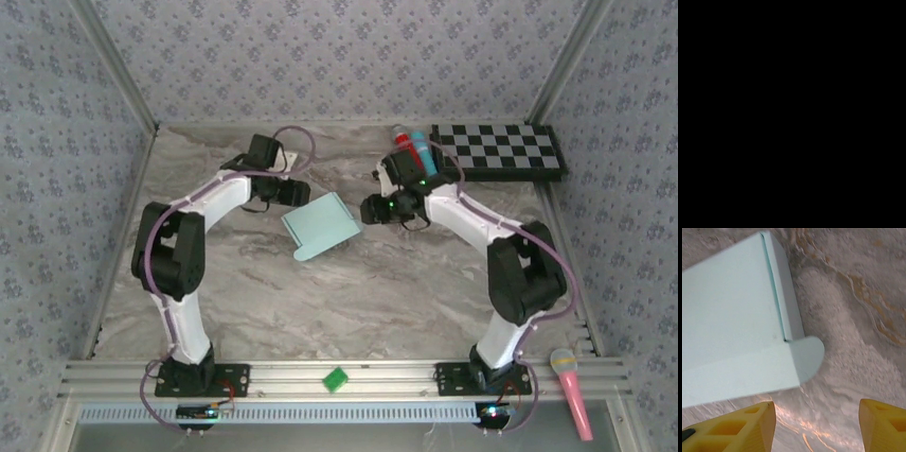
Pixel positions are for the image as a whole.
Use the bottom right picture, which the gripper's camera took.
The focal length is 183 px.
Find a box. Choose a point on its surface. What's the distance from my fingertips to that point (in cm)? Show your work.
Where the fingertips would meet: pixel (817, 409), depth ≈ 9.3 cm
Box: pixel (726, 321), depth ≈ 17.4 cm
Ahead = object depth − fingertip depth = 17.4 − 9.3 = 8.1 cm
Right of the fingertips ≈ -8.7 cm
Down from the fingertips ≈ -5.3 cm
Straight-line distance = √(ahead² + right² + down²) = √(8.1² + (-8.7)² + (-5.3)²) = 13.0 cm
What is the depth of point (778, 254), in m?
0.17
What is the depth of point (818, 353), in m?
0.17
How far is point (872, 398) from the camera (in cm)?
17.2
